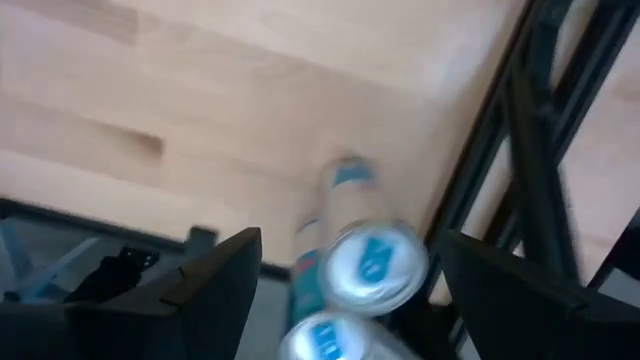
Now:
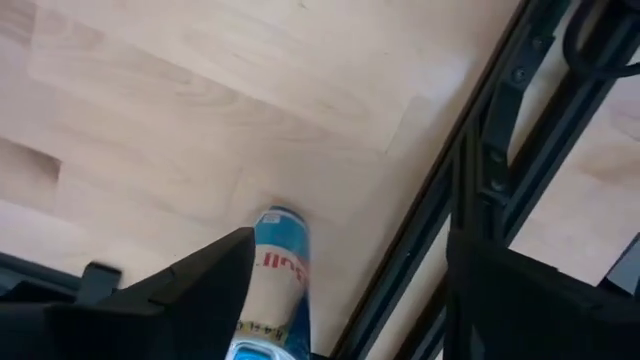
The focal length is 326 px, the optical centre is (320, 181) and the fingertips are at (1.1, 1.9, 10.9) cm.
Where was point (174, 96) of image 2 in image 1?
[253, 72]
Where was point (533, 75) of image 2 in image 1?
[566, 12]
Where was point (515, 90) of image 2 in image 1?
[551, 27]
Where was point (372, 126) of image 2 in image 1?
[423, 78]
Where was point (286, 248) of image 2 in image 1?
[364, 179]
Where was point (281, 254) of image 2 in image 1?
[361, 183]
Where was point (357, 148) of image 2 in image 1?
[411, 99]
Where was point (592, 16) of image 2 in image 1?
out of view
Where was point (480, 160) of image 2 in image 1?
[527, 88]
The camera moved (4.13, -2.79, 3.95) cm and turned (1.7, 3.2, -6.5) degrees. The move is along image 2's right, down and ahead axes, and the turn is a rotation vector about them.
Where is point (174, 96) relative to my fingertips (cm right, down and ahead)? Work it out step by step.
Match in image 1: (253, 72)
Lens distortion: small
With the camera's turn undone = (253, 72) rotated by (-1.7, -3.2, 6.5) degrees = (247, 73)
Disparity in x = 247 - 174 = 73 px
Pixels from centre = 247 - 320 = -73 px
Depth = (focal length × move right - pixels from centre × move ahead) / disparity = (326 × 4.13 - (-73) × 3.95) / 73 = (1346.38 - (-288.35)) / 73 = 1634.73 / 73 = 22.4 cm
Right of the camera ≈ -10.2 cm
Down from the camera ≈ -6.0 cm
Offset = (right, down, depth) - fingertips = (-10.2, -6.0, 22.4) - (1.1, 1.9, 10.9) = (-11.3, -7.9, 11.5) cm
Is that point where the fingertips would close? no
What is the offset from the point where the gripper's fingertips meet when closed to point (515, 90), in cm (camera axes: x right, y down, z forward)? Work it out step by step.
Match in image 1: (551, 27)
Lens distortion: small, but the parallax is too slight for a reliable depth
Depth ≈ 20.2 cm
Right of the camera ≈ 12.3 cm
Down from the camera ≈ -5.7 cm
Offset = (right, down, depth) - fingertips = (12.3, -5.7, 20.2) - (1.1, 1.9, 10.9) = (11.2, -7.6, 9.3) cm
Is that point where the fingertips would close? no
